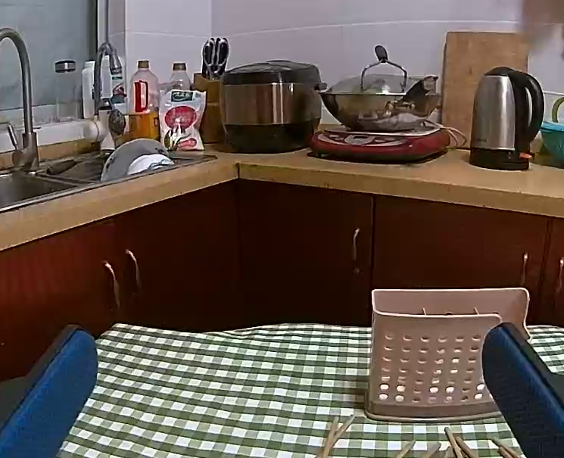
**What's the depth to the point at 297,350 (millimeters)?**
Its depth is about 663 mm.

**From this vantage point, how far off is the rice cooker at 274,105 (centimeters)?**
About 118.6 cm.

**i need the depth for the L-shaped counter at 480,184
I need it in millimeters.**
Estimated at 834 mm.

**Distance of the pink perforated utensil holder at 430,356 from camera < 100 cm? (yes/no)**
yes

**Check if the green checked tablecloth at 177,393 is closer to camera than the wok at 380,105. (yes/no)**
yes

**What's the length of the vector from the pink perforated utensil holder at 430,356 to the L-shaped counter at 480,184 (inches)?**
About 18.9 in apart.

